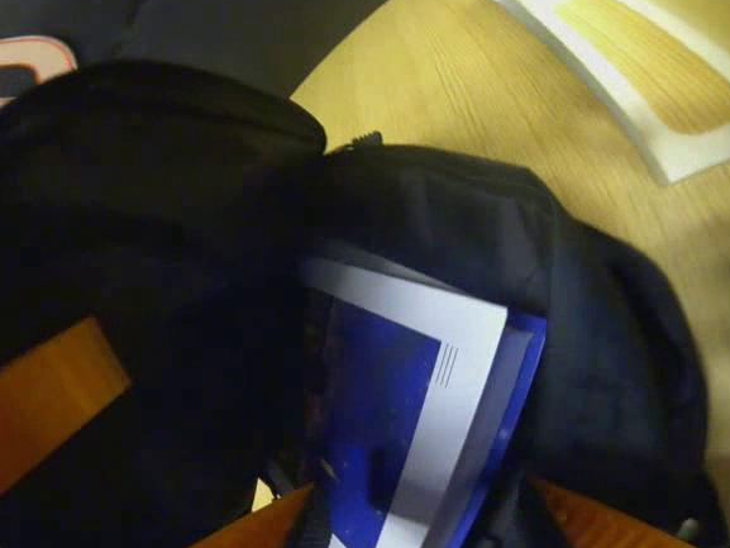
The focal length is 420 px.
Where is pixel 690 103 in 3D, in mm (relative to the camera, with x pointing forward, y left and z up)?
(131, -149, 103)

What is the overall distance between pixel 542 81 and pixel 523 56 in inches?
1.49

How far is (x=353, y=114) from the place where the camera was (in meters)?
0.41

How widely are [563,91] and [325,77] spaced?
1.351 ft

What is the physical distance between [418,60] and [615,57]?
0.678 feet

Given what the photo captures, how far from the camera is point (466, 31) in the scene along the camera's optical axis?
28.4cm

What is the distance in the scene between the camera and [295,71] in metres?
0.57

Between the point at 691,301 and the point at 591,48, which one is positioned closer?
the point at 691,301

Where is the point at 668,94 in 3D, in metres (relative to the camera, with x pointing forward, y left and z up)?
(0.141, -0.144, 0.111)

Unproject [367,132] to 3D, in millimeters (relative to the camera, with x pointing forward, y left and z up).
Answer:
(370, 0, 156)

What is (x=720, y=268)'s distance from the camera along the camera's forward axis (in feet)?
0.38

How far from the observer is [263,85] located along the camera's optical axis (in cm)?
58.3

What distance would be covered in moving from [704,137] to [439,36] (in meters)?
0.28

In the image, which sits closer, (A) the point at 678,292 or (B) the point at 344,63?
(A) the point at 678,292

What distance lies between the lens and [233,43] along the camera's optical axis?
47.8 centimetres

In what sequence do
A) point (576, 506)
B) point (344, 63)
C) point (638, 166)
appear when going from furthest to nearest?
point (344, 63)
point (638, 166)
point (576, 506)

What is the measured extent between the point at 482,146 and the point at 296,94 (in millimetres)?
474

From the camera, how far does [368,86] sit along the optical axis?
15.65 inches

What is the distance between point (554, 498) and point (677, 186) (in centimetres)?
15.4

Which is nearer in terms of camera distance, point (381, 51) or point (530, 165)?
point (530, 165)

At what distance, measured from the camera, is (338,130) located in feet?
1.40

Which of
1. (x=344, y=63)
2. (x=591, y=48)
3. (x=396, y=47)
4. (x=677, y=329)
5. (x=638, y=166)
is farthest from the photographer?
(x=344, y=63)

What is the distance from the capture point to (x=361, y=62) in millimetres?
435
